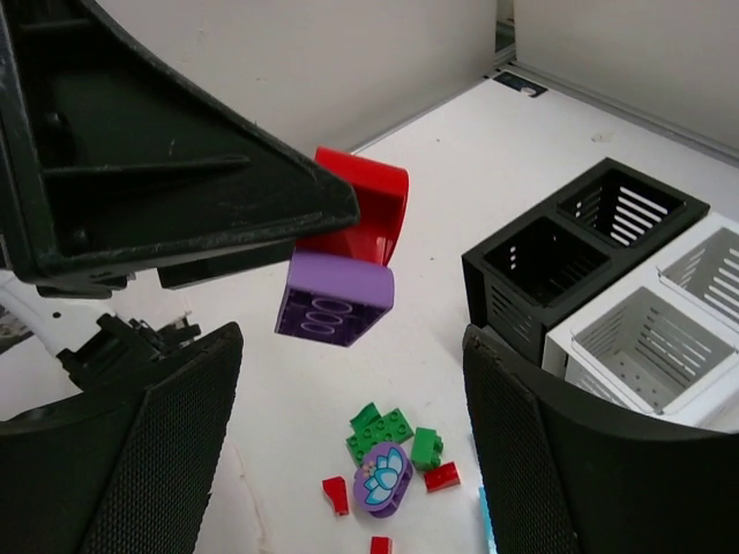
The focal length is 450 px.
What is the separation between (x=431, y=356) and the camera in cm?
50.9

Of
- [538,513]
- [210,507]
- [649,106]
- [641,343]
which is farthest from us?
[649,106]

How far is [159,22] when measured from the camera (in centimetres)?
60.0

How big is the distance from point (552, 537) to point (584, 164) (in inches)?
25.92

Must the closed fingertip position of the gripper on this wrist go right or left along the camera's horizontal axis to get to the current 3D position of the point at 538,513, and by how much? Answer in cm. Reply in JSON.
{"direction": "right", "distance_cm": 3.7}

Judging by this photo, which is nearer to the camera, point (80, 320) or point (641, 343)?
point (641, 343)

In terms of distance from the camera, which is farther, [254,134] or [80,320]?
[80,320]

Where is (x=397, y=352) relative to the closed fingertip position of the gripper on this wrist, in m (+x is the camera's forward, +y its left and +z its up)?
(0.374, -0.038, -0.063)

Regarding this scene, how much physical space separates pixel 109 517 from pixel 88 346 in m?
0.43

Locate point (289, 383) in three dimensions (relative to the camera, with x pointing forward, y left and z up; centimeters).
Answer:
(53.4, 9.5, -11.8)

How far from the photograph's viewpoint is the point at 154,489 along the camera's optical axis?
8.9cm

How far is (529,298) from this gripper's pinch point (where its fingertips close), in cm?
26.1

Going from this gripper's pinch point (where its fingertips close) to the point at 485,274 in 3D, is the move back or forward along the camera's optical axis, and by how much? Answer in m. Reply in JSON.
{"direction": "forward", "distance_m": 0.251}

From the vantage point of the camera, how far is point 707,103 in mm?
598

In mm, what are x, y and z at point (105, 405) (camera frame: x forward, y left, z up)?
(80, 47, -22)

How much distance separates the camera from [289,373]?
542 mm

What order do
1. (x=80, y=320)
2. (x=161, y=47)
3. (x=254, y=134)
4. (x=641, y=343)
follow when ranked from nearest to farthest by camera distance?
(x=254, y=134) < (x=641, y=343) < (x=80, y=320) < (x=161, y=47)

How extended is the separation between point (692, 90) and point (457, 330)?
1.537ft

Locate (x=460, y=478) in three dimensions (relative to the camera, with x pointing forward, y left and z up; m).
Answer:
(0.419, -0.084, -0.181)

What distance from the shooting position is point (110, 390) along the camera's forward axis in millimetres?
90

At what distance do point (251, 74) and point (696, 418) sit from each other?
2.317ft

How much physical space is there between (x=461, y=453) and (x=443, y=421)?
0.04 meters

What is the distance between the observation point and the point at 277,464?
0.47 metres

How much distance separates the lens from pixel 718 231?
0.37 meters

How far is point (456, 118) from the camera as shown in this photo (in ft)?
2.57

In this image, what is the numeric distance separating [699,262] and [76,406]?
46.4cm

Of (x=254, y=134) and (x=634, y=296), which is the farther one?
(x=634, y=296)
